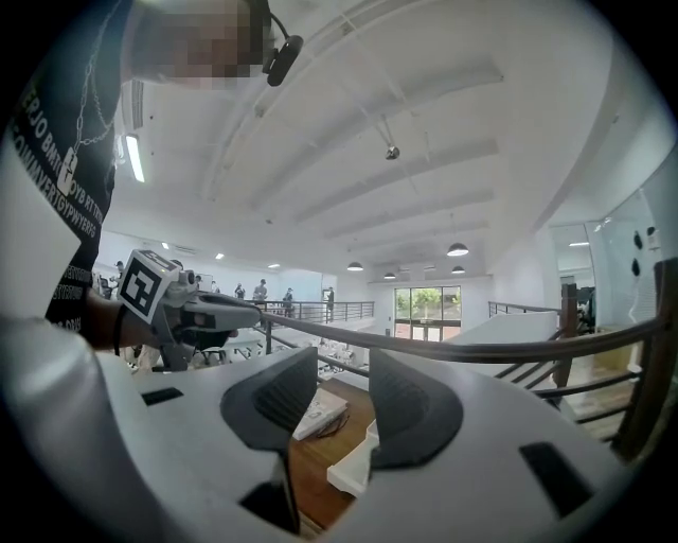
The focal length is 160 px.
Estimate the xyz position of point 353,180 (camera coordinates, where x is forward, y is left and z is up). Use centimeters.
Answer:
(349.0, -30.5, 211.0)

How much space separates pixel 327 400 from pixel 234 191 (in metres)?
4.67

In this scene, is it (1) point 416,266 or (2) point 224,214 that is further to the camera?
(1) point 416,266

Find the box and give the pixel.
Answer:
(355,467)

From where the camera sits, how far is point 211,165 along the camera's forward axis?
7.523 ft

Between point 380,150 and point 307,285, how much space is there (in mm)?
5345

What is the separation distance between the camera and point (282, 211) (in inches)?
193.11

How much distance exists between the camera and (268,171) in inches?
117.34

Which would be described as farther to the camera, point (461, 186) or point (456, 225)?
point (456, 225)

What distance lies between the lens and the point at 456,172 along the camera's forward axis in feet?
8.83

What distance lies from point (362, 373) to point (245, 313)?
2.993 ft

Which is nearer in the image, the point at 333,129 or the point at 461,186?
the point at 333,129

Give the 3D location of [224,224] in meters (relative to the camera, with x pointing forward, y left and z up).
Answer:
(4.640, 3.965, 1.557)

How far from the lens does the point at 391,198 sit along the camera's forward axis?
4.03m

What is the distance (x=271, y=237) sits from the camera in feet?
18.99

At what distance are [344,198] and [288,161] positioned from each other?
1734mm

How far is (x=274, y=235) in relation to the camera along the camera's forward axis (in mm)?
5835

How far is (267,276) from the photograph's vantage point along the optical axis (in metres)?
6.59
